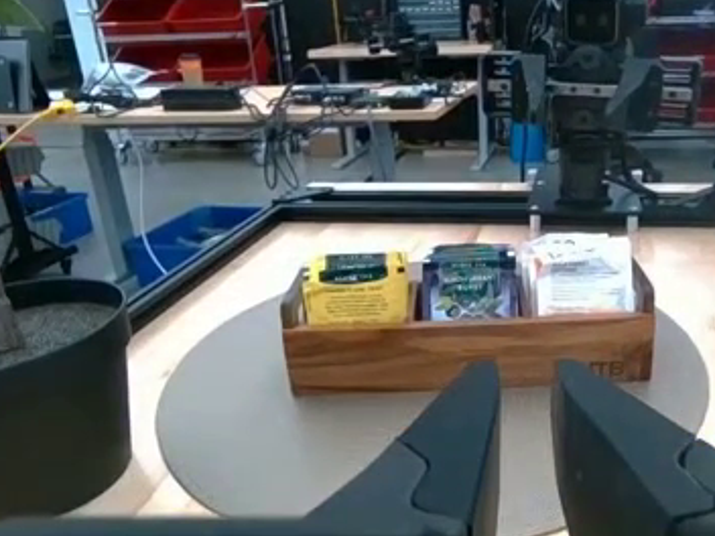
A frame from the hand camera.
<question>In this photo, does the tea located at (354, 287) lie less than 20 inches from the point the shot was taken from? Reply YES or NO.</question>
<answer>YES.</answer>
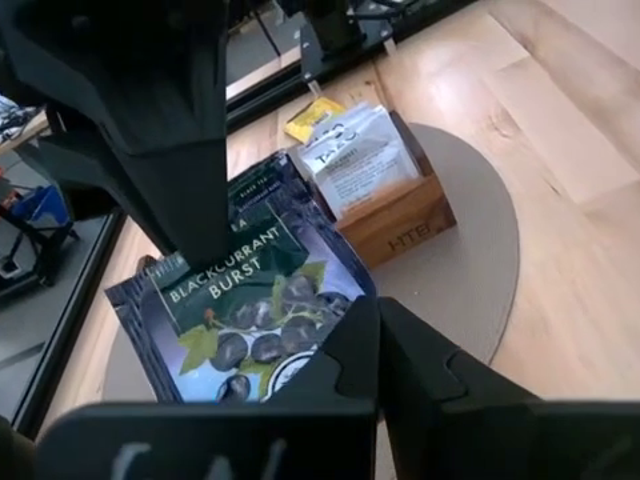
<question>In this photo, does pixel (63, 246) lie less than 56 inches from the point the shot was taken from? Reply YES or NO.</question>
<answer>NO.</answer>
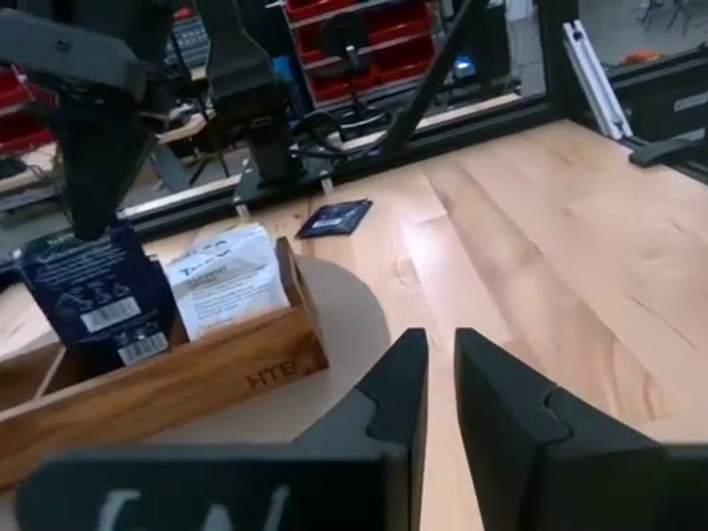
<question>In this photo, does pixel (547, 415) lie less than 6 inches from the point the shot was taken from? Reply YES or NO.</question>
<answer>YES.</answer>
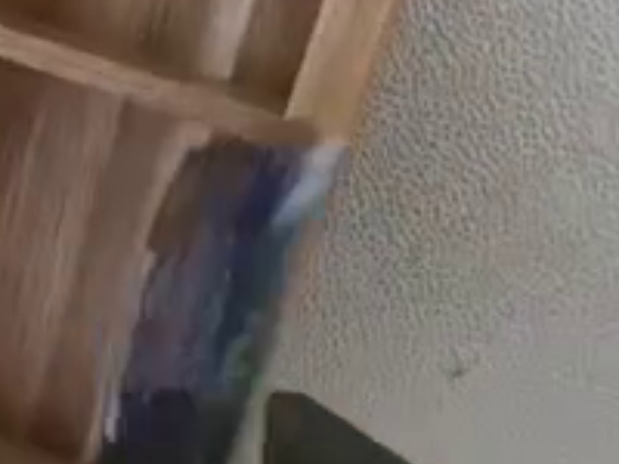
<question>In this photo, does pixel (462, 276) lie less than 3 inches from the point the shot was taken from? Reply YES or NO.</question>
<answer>NO.</answer>
